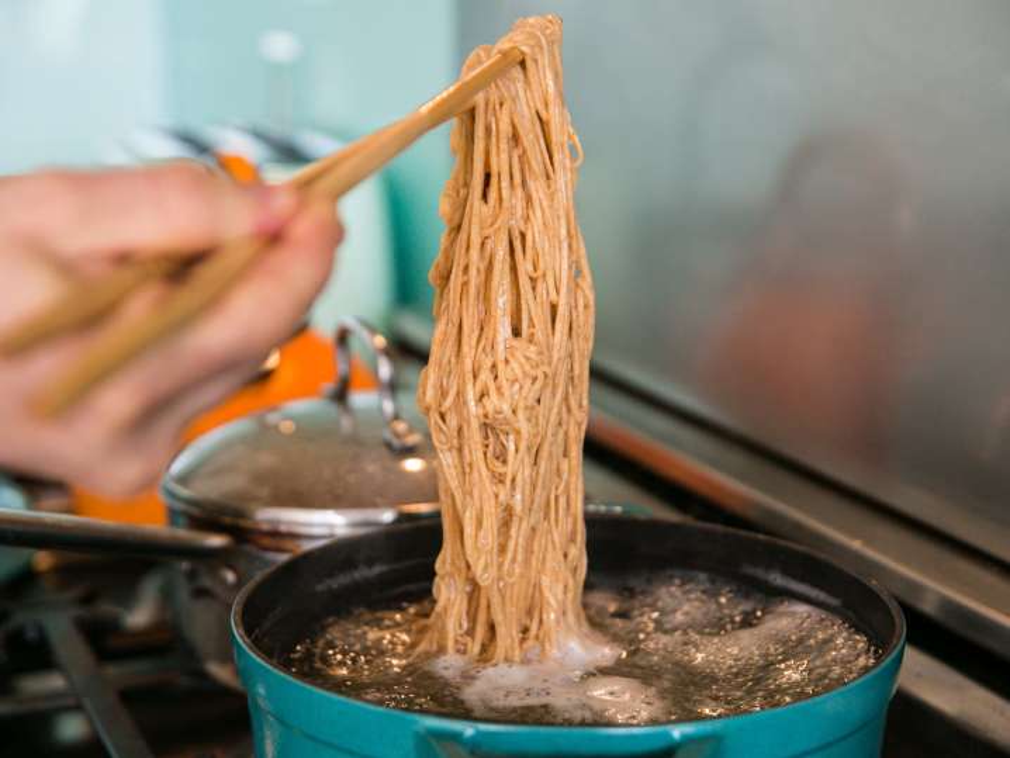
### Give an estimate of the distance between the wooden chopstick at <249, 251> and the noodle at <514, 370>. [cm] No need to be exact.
Roughly 22cm.

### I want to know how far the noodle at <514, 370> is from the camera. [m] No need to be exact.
Maybe 0.82m.

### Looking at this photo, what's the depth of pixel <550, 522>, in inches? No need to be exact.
Roughly 34in.

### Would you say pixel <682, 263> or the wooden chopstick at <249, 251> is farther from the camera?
My answer is pixel <682, 263>.

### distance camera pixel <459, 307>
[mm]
Around 832mm.

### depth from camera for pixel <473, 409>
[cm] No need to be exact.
Estimated at 82cm.

